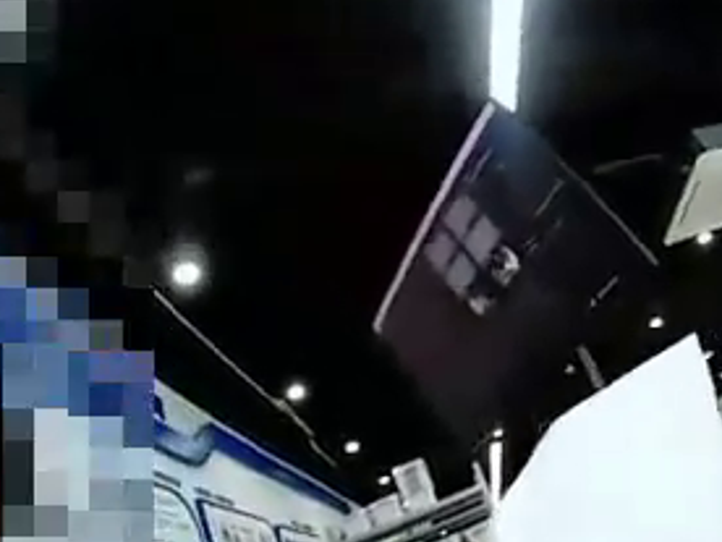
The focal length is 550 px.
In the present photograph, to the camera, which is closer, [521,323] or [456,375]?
[521,323]

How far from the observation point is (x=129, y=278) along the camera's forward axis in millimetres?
2815

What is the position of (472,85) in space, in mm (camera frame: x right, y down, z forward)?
(461, -886, 2455)

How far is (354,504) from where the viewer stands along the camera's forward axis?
16.450 feet

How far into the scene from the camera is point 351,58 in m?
2.247

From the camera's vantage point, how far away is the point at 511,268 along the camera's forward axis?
0.844 m

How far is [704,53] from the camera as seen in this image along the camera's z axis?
2409 mm

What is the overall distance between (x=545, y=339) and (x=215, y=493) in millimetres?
2605

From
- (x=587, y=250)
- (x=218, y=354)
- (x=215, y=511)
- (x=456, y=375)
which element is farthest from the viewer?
(x=218, y=354)

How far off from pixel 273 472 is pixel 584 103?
10.542 ft

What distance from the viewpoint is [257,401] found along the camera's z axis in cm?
409.6

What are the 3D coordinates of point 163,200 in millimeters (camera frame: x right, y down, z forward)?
(-959, -379, 2544)

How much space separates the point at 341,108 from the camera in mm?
2433

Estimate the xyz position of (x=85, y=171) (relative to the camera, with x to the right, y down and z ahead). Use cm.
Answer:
(-126.4, -51.6, 226.5)

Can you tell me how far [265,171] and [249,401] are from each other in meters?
2.023

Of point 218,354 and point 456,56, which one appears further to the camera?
point 218,354

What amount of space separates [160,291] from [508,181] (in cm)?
254.8

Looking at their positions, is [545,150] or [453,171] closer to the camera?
[545,150]

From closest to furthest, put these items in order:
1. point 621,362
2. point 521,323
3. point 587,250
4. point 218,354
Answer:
point 587,250
point 521,323
point 218,354
point 621,362

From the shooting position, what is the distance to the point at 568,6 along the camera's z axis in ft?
7.131

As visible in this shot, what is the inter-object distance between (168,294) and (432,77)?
1779 mm

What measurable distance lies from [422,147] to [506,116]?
194.0cm

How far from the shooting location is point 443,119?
101.62 inches
